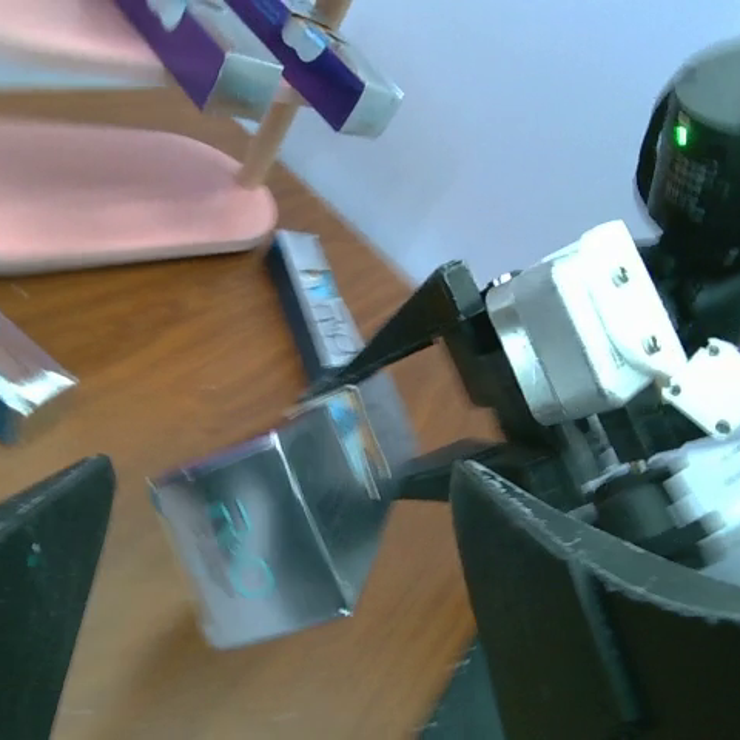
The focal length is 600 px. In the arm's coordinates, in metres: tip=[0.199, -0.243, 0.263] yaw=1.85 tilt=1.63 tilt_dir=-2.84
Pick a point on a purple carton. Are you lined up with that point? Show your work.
Purple carton: pixel (230, 76)
Going straight down, the gripper lands at: (280, 474)
Gap right in the image ≈ -0.033 m
Gap up in the image ≈ 0.299 m
Image right, in the arm's axes = (cos(yaw), sin(yaw)) = (cos(1.85), sin(1.85)) = (-0.276, 0.961)
Image up, in the arm's axes = (-sin(yaw), cos(yaw)) = (-0.961, -0.276)
Move = gap right · image right + gap up · image up = -0.033 · (-0.276, 0.961) + 0.299 · (-0.961, -0.276) = (-0.278, -0.114) m
Target = tip + move = (0.199, -0.243) + (-0.278, -0.114) = (-0.079, -0.357) m
Length of the move = √((-0.278)² + (-0.114)²) = 0.300 m
Lined up (within 0.02 m)? 0.300 ≥ 0.02, so no
